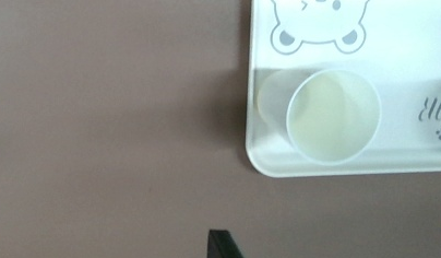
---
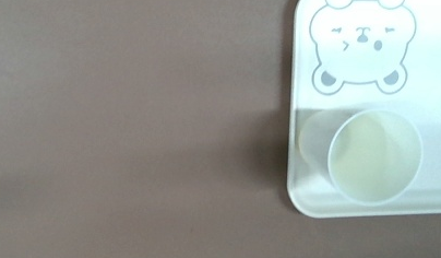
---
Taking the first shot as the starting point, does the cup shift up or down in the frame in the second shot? down
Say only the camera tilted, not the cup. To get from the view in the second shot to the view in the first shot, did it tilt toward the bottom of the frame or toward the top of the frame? toward the bottom of the frame
